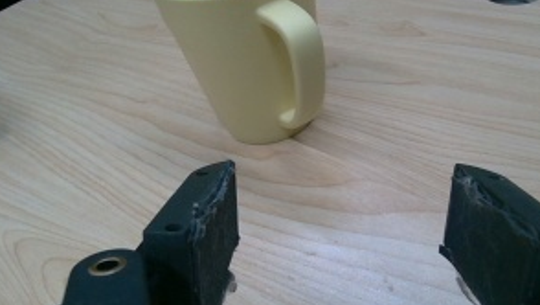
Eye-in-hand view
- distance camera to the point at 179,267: 73 millimeters
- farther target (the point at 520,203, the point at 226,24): the point at 226,24
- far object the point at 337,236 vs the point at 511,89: the point at 511,89
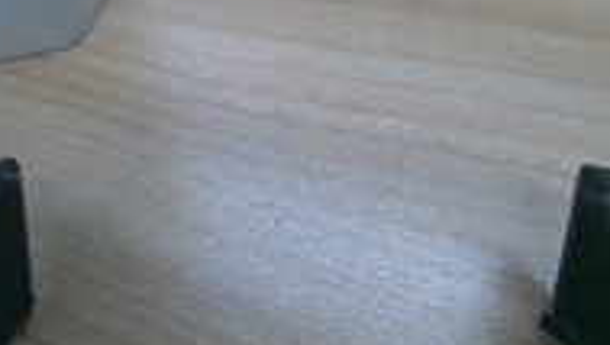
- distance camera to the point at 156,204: 108 millimeters
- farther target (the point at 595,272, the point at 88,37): the point at 88,37
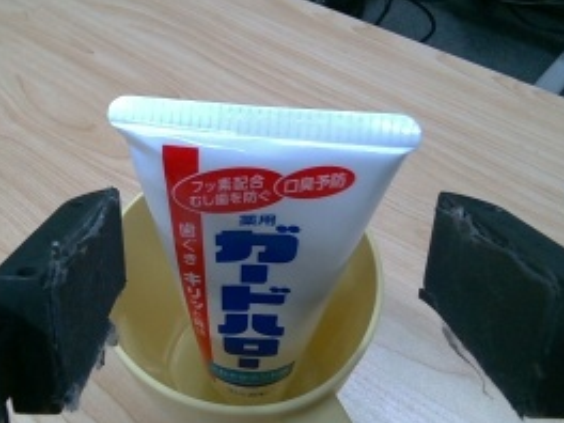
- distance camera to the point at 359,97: 349 millimeters
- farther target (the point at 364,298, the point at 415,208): the point at 415,208
